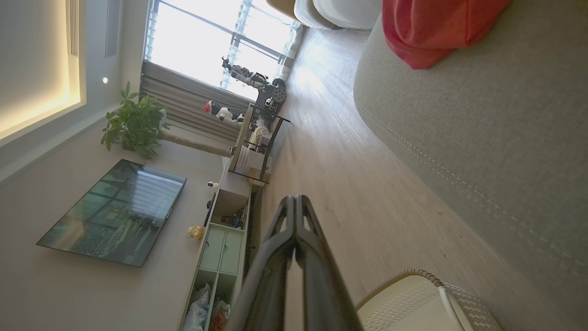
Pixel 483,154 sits 21.5 centimetres from the camera.
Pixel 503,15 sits 21.2 centimetres from the camera.
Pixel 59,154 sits 244.3 centimetres from the camera.
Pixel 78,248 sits 170.8 centimetres from the camera.
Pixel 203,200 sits 264.7 centimetres from the camera.
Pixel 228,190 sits 239.9 centimetres from the camera.
